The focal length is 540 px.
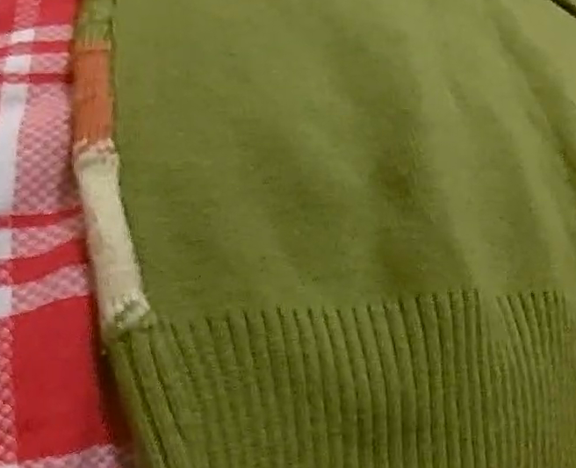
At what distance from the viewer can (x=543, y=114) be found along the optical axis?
0.211 metres

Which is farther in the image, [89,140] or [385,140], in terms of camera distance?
[385,140]

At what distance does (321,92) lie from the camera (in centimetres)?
15.6

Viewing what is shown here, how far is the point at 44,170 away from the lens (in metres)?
0.117

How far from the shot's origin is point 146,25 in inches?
5.68

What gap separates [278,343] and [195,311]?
0.019m

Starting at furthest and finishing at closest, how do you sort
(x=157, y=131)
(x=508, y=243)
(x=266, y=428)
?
(x=508, y=243) > (x=157, y=131) > (x=266, y=428)

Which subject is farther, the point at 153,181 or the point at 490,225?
the point at 490,225

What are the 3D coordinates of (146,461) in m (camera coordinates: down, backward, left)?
(0.043, -0.094, 0.027)

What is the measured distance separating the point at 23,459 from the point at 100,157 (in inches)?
2.67

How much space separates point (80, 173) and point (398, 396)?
88 mm

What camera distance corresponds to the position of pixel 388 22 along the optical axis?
198 mm

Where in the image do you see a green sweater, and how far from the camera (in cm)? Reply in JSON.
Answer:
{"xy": [395, 185], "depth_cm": 14.7}

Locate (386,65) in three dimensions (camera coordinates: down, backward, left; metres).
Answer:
(-0.059, -0.178, -0.034)

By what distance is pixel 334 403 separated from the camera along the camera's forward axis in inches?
4.38

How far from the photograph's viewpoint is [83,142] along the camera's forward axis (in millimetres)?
118

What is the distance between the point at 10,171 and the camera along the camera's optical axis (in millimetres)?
114
